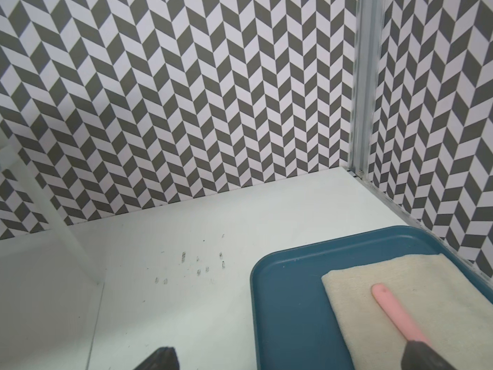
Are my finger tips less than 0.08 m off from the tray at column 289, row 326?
No.

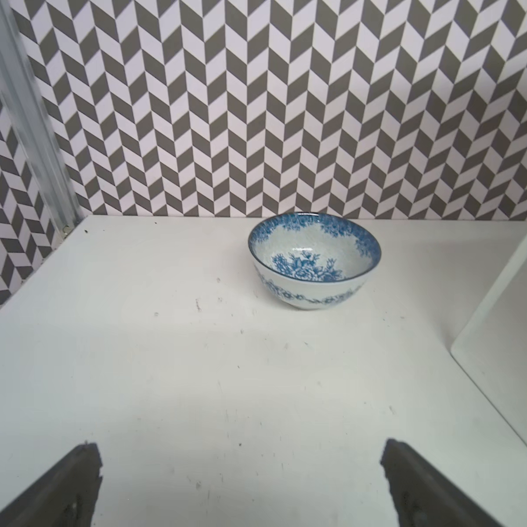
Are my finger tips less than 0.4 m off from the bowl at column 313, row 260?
Yes.

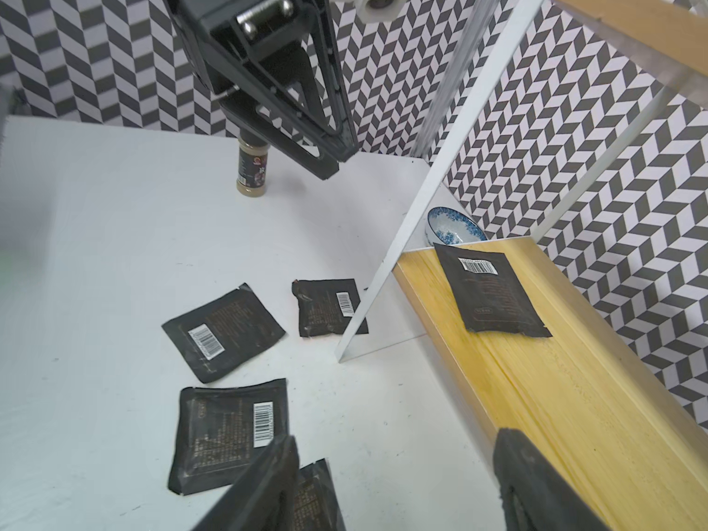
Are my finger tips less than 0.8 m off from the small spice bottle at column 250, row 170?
Yes.

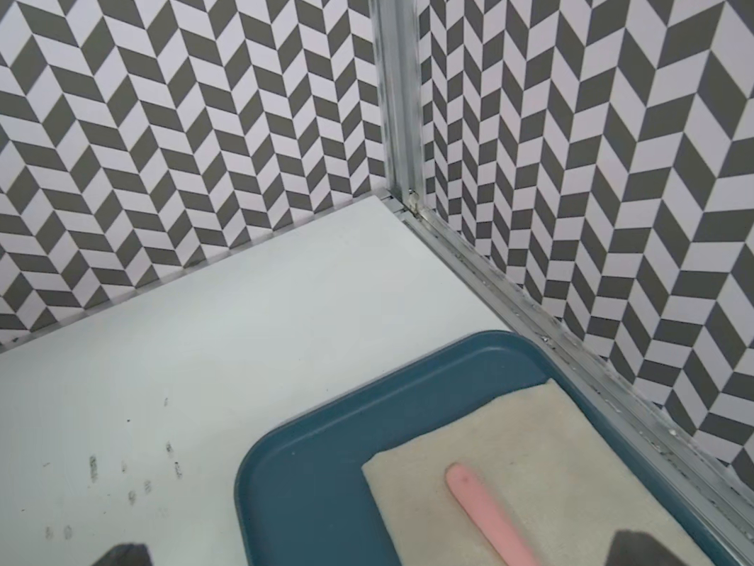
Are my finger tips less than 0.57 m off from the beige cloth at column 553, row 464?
Yes.

